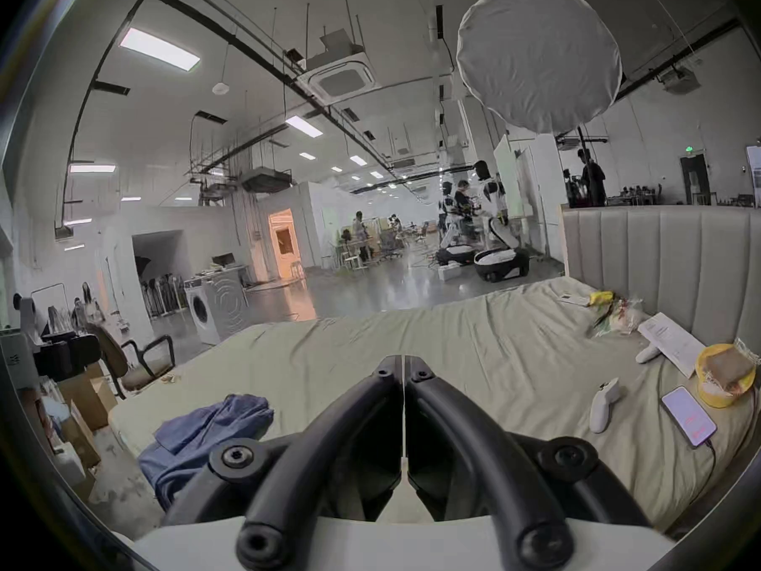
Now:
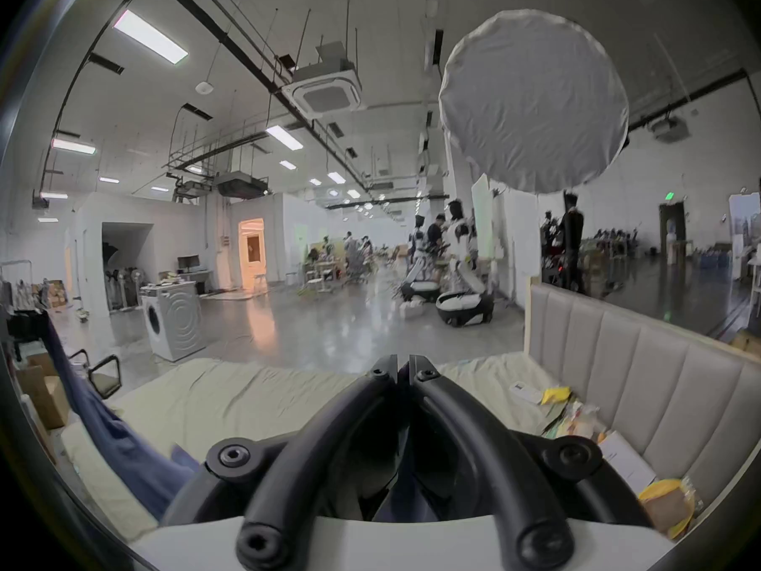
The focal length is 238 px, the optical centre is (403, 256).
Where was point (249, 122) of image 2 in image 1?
[264, 119]
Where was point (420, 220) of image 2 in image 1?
[447, 187]
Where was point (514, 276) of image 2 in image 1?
[546, 231]
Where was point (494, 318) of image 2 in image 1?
[531, 271]
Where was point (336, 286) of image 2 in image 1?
[372, 264]
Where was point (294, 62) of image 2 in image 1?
[301, 55]
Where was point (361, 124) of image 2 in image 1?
[375, 106]
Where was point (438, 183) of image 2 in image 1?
[459, 155]
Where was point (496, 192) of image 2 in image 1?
[518, 153]
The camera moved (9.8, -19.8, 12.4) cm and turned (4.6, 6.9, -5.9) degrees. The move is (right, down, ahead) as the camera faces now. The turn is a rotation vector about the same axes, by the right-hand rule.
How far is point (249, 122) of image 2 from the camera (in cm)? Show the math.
Match in image 1: (264, 119)
Lens distortion: too large to triangulate
Depth ≈ 521.7 cm
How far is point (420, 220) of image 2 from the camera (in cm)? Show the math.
Match in image 1: (447, 187)
Lens distortion: small
With the camera's turn undone = (447, 187) rotated by (-4.6, -6.9, 5.9) degrees = (423, 211)
Shift in y = 211 − 220 = -9 px, too small to triangulate
Depth ≈ 425.2 cm
